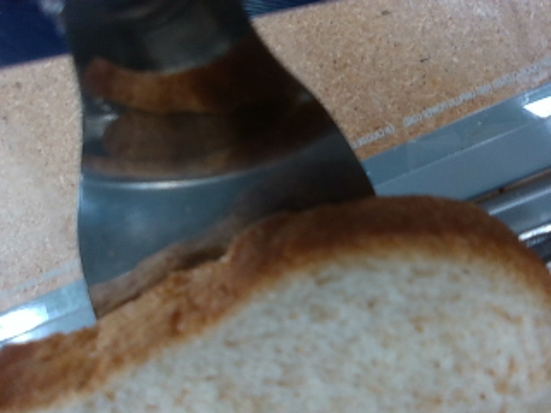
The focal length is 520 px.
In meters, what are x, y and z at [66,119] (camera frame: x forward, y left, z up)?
(0.238, 0.097, 0.038)

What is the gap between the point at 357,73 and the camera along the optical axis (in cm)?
22.1

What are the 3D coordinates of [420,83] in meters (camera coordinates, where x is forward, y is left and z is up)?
(0.218, -0.057, 0.050)

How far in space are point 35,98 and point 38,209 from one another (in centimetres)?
5.0

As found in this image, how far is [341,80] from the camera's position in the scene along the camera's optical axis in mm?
222

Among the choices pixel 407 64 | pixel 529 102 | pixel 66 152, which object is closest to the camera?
pixel 529 102

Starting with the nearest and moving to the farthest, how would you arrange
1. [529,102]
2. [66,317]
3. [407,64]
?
1. [529,102]
2. [66,317]
3. [407,64]

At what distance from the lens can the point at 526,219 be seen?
5.54 inches

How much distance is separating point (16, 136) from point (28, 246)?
51mm

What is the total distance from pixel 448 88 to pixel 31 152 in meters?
0.185

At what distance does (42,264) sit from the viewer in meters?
0.248

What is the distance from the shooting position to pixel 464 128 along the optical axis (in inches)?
6.09

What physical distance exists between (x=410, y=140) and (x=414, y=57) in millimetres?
74

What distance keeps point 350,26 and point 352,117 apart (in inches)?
1.46

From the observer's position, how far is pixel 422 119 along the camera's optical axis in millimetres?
220

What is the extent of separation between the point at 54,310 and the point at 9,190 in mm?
94

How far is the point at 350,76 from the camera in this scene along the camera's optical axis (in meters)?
0.221

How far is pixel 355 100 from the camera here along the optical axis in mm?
222

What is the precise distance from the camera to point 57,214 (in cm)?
24.4

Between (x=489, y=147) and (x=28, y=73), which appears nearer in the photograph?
(x=489, y=147)

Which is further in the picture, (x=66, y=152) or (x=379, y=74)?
(x=66, y=152)

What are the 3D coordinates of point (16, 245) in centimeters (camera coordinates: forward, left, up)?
(24.7, 12.5, -1.9)
